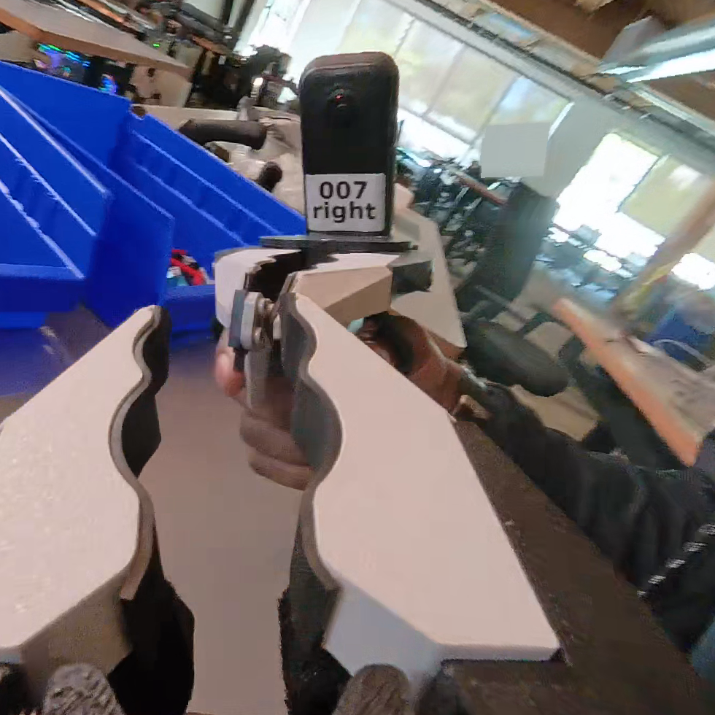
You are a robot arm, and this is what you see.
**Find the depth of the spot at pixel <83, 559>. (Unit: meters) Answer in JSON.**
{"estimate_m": 0.066}

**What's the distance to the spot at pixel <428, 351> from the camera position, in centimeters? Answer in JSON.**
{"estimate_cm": 29.0}

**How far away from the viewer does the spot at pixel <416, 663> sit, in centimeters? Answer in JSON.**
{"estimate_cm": 6.6}

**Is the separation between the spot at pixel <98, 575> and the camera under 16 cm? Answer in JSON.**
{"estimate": true}

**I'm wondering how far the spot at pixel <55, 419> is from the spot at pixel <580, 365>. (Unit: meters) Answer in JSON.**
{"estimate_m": 1.879}

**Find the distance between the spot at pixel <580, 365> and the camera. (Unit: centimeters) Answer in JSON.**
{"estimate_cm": 185.2}

